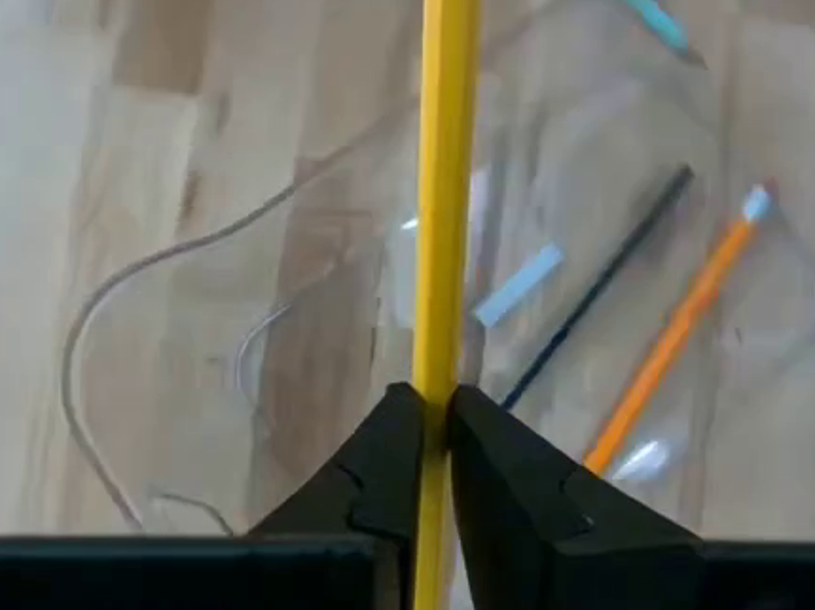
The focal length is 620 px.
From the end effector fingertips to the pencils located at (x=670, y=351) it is 18.0 cm.
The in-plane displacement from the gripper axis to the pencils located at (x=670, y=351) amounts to 10.6 cm to the right and 4.8 cm down.
